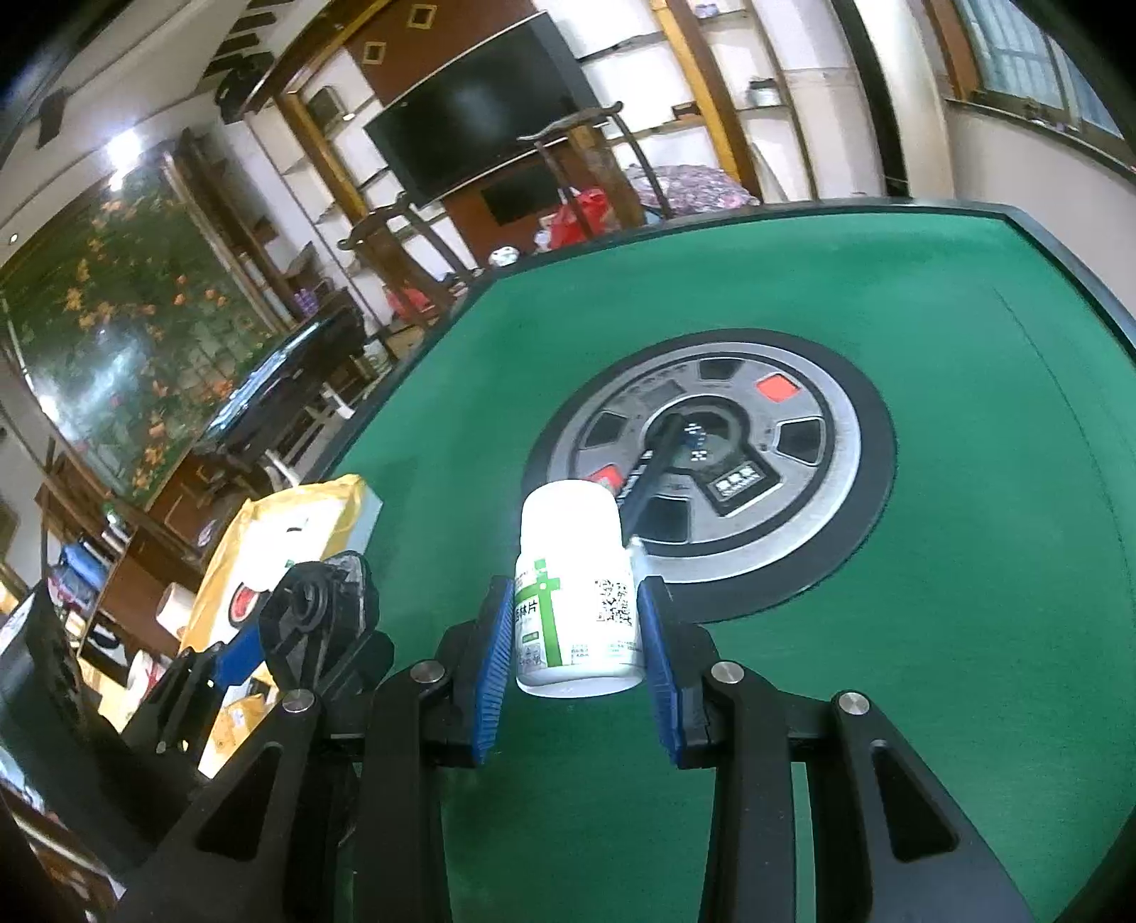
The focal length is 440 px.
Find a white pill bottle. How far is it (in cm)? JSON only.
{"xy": [577, 645], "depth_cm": 9.5}
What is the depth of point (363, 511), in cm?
32.0
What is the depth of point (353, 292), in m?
2.763
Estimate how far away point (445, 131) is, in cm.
165.7
